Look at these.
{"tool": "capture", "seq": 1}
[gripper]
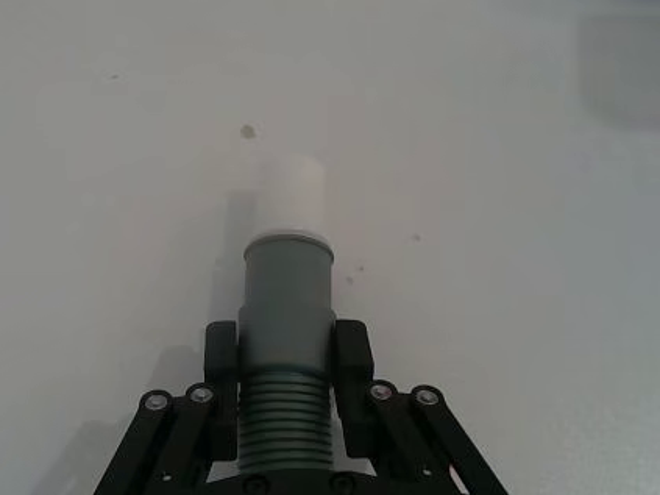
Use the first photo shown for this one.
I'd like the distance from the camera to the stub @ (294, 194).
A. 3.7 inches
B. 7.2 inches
B
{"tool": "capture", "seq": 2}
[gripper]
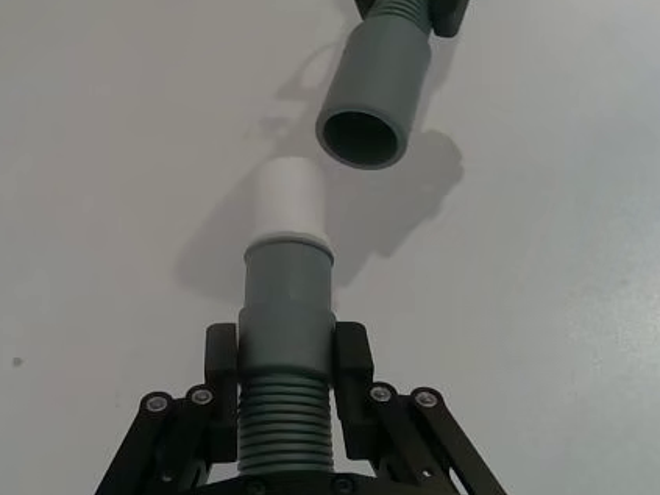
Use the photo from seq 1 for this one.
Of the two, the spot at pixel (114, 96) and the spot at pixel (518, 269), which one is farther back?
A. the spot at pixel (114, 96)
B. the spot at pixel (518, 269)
A
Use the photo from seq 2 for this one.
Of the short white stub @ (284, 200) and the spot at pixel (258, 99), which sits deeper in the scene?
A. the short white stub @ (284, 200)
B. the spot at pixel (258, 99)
B
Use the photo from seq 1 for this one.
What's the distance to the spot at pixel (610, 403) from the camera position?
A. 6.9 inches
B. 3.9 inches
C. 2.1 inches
A
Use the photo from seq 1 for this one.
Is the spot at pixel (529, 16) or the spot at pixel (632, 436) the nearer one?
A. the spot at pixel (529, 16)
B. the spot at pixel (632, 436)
B
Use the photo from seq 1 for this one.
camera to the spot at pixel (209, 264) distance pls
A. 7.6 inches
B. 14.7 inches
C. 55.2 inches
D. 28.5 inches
A
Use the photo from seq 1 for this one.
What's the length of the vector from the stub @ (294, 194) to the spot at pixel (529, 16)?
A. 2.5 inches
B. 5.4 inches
B
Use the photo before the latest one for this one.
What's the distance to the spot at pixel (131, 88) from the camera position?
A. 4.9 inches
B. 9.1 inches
B
